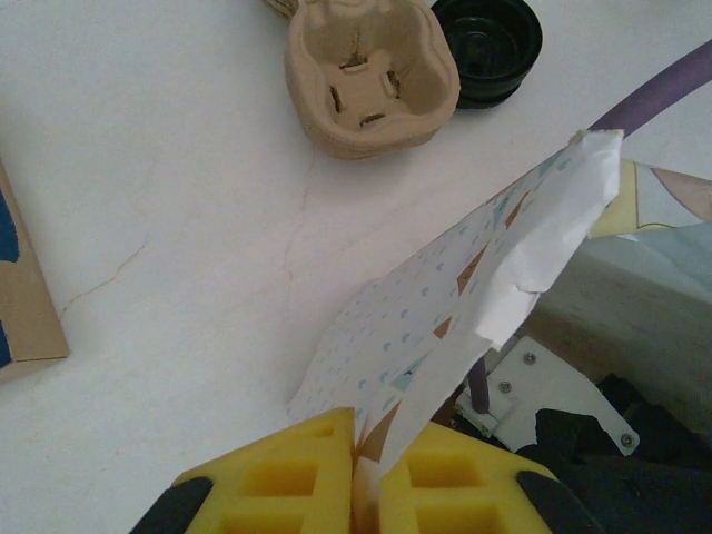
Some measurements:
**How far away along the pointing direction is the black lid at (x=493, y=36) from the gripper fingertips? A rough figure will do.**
13 inches.

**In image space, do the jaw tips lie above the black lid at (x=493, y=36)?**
No.

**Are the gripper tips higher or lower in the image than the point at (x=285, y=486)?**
Higher.

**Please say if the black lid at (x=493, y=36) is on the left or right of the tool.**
Right.

